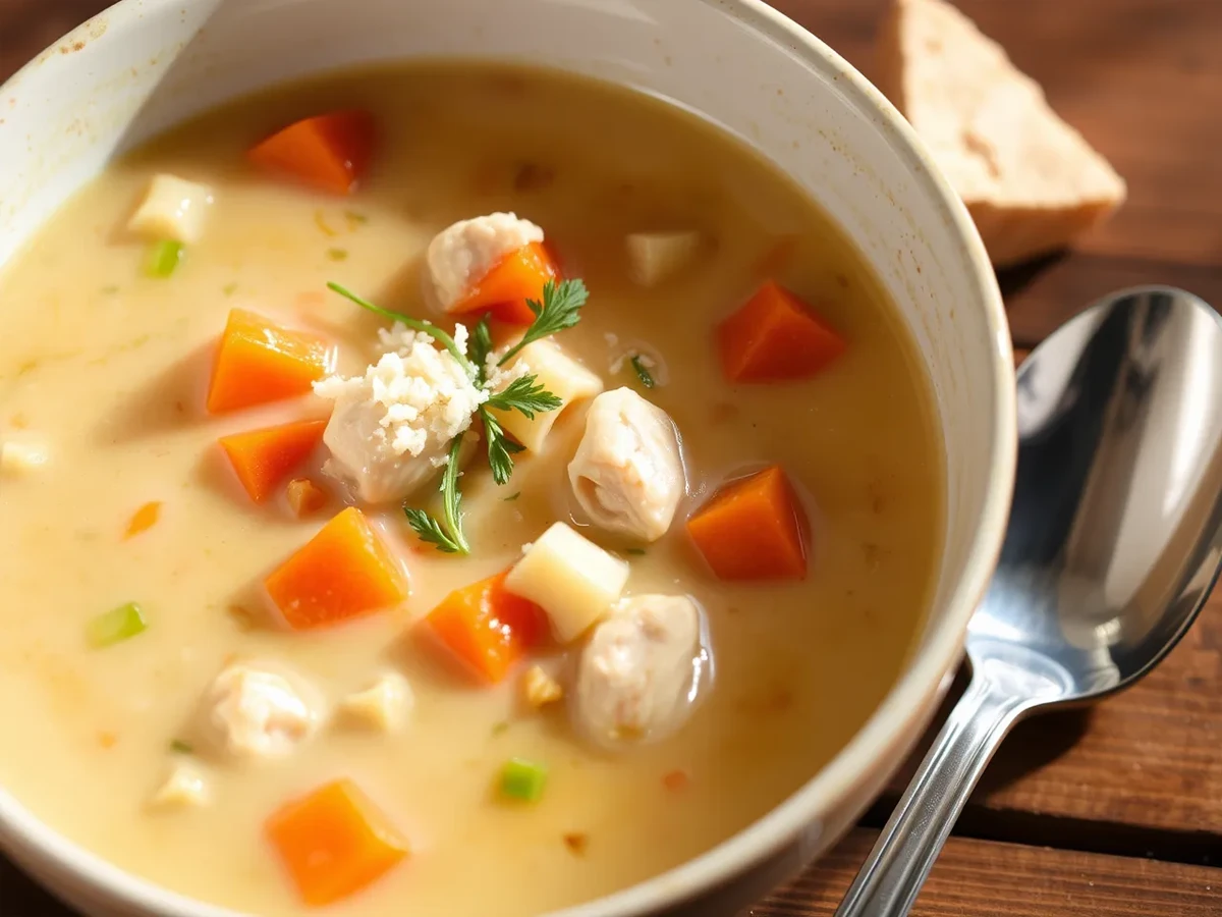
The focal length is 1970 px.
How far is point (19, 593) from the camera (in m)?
0.276
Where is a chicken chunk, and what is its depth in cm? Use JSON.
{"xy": [398, 416], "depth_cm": 27.3}
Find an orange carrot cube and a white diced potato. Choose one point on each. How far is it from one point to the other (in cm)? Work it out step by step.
Orange carrot cube: at (337, 575), depth ≈ 27.3 cm
White diced potato: at (568, 580), depth ≈ 27.0 cm
Difference in the image plane ≈ 3.2 cm
Depth difference = 27.3 - 27.0 = 0.3 cm
Straight-line distance = √(difference in the image plane² + depth difference²) = √(3.2² + 0.3²) = 3.2 cm
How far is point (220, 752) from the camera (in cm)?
26.2
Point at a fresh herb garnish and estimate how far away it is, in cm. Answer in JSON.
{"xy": [502, 401], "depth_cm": 28.2}
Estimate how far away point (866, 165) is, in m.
0.290
